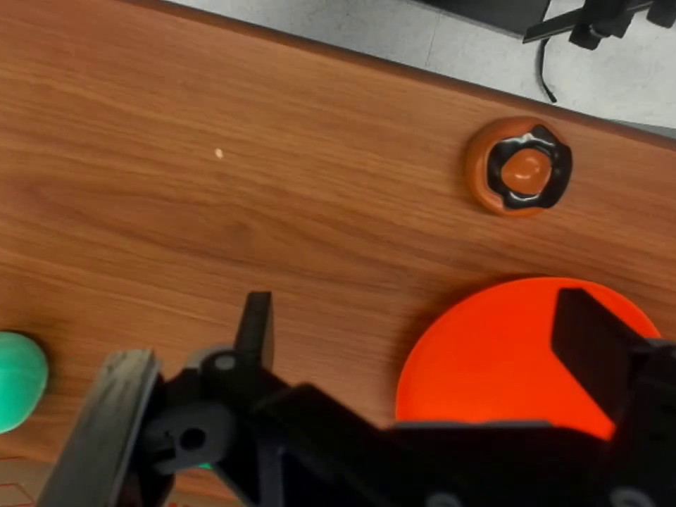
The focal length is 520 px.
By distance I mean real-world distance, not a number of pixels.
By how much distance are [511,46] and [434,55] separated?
16.0 cm

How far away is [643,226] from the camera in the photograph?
35.5cm

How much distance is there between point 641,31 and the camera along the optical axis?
3.541 feet

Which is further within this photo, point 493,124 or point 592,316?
point 493,124

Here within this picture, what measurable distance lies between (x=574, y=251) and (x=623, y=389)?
25.2 centimetres

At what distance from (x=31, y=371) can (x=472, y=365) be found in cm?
31.2

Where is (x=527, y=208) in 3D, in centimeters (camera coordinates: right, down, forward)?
(12.2, -2.9, 33.6)

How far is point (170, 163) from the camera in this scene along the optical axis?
0.341 m

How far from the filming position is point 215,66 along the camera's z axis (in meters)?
0.326

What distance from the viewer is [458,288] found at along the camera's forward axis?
1.202 feet

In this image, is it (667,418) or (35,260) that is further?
(35,260)

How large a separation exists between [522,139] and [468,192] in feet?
0.156

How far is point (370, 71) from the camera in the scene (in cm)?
33.1

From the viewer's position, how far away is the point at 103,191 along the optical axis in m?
0.346

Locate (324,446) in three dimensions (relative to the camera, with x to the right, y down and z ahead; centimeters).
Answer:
(-0.2, 3.1, 8.2)

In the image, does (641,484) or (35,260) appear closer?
(641,484)

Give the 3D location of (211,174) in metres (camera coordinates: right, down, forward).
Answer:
(-0.085, -0.053, 0.344)

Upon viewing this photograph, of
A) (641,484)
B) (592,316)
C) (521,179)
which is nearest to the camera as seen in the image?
(641,484)

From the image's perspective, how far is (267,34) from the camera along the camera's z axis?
32.9cm

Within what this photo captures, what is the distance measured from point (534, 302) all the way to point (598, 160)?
0.339 ft

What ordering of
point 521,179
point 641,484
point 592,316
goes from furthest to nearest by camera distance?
point 521,179
point 592,316
point 641,484

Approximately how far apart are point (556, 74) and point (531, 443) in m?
1.166

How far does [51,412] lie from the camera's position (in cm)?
39.4
